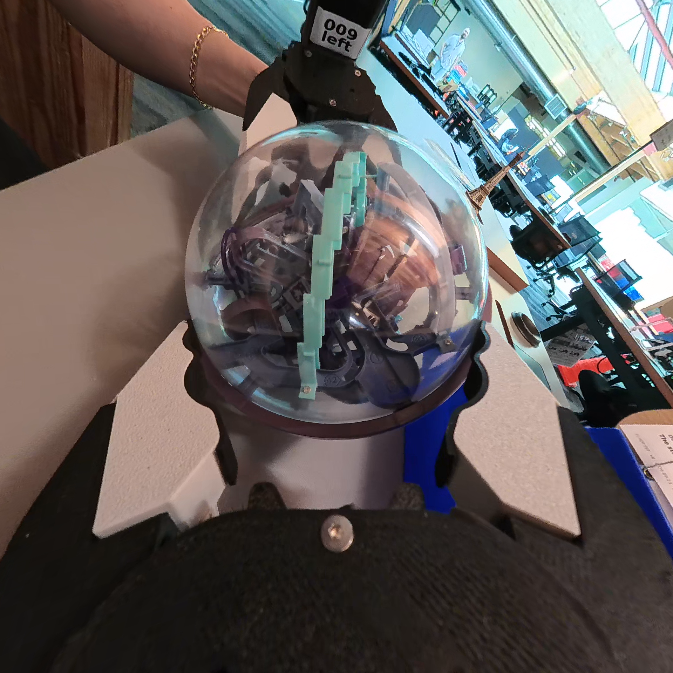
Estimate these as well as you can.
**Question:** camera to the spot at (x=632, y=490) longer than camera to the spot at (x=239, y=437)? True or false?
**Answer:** True

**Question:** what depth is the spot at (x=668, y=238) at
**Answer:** Around 4544mm

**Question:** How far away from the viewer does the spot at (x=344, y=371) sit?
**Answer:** Around 112mm

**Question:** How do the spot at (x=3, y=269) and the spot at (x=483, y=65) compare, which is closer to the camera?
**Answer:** The spot at (x=3, y=269)

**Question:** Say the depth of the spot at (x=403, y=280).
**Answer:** Around 109mm

